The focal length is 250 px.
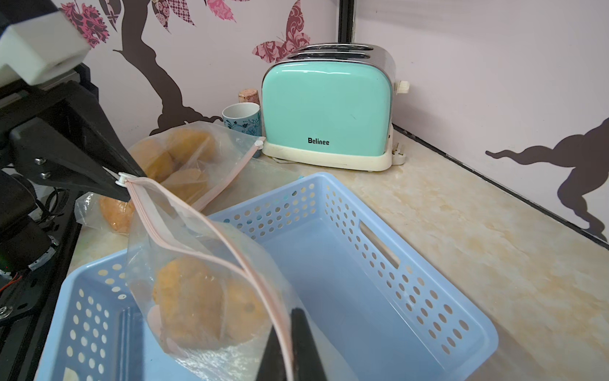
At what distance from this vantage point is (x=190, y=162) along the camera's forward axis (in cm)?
39.8

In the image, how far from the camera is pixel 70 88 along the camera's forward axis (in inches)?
7.43

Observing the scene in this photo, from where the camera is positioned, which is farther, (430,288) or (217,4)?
(217,4)

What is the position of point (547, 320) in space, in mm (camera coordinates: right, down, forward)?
(266, 133, 287)

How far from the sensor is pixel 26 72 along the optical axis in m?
0.131

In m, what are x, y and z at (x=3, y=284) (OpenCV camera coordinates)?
(-0.430, 0.125, 0.327)

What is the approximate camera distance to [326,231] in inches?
15.25

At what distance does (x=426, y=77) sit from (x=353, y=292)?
47.8 cm

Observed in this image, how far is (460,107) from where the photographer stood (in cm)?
51.4

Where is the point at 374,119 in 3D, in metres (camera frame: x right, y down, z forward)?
(0.120, -0.115, 0.431)

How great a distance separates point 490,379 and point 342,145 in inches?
13.86

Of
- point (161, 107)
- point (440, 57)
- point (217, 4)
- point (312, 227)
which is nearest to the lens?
point (312, 227)

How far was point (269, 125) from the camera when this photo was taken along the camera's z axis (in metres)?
0.504

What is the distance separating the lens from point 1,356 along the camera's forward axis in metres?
0.270

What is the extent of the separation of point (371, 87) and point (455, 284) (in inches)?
11.47

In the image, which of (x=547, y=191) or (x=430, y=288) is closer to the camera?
(x=430, y=288)

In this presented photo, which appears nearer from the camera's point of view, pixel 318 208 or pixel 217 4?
pixel 318 208

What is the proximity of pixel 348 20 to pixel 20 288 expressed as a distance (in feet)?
2.800

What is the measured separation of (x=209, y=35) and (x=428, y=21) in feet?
1.627

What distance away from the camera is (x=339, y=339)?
27.4cm

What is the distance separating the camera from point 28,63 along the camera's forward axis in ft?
0.416

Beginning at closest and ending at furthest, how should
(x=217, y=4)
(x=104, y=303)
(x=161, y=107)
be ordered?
(x=104, y=303)
(x=217, y=4)
(x=161, y=107)
